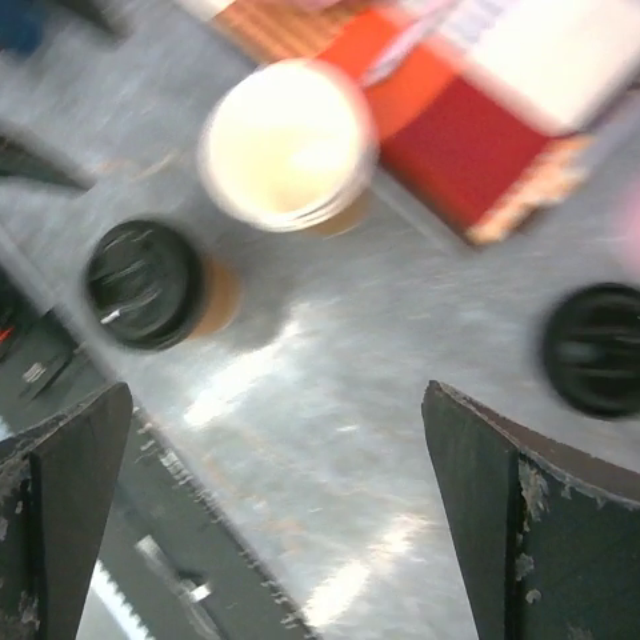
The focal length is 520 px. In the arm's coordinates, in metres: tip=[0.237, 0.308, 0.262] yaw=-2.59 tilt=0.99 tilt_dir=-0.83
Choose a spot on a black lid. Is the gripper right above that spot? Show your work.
Black lid: pixel (610, 350)
Spot straight below the gripper: (373, 381)
Offset right in the image ≈ 0.146 m
Offset up in the image ≈ 0.018 m
Image right, in the arm's axes = (cos(yaw), sin(yaw)) = (cos(-2.59), sin(-2.59)) = (-0.852, -0.524)
Image up, in the arm's axes = (-sin(yaw), cos(yaw)) = (0.524, -0.852)
Move = offset right × image right + offset up × image up = 0.146 × (-0.852, -0.524) + 0.018 × (0.524, -0.852) = (-0.115, -0.092) m
Goal = tip + move = (0.237, 0.308) + (-0.115, -0.092) = (0.122, 0.216) m
Distance to move = √((-0.115)² + (-0.092)²) = 0.147 m
Lined up (within 0.02 m)? 0.147 ≥ 0.02, so no
